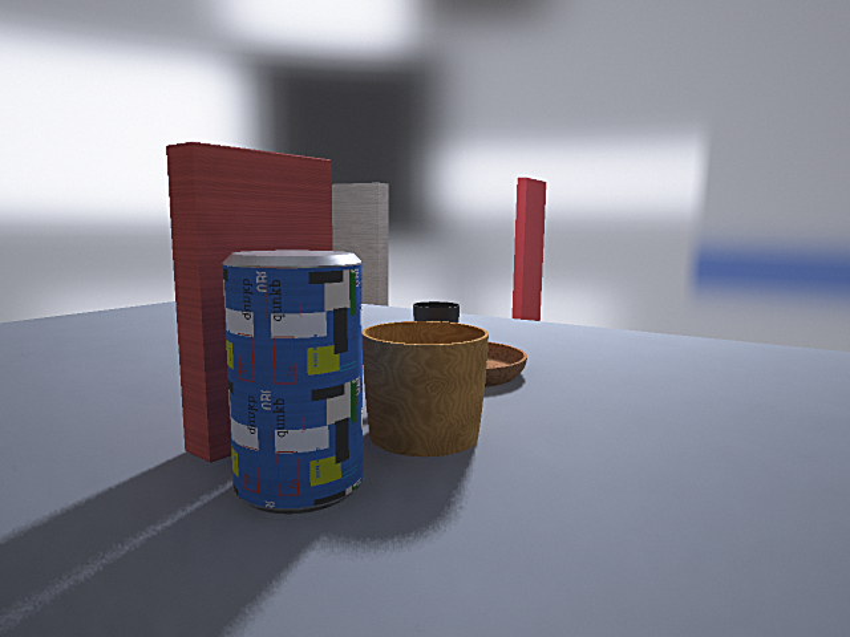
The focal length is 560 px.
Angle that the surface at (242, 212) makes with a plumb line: 0°
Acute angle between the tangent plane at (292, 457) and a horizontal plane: 90°
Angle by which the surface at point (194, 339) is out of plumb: 0°
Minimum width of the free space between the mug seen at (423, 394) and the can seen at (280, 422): 26mm
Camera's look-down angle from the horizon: 10°
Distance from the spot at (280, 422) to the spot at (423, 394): 94mm
